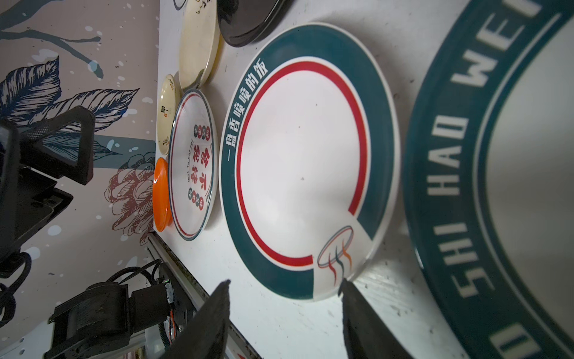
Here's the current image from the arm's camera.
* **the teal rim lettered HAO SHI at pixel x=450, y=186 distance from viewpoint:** 8.0 cm
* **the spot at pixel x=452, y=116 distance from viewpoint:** 8.0 cm
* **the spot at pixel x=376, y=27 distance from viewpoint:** 11.6 cm
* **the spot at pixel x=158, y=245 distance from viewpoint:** 53.5 cm
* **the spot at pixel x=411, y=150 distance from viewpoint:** 8.6 cm
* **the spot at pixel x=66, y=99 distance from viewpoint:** 50.6 cm
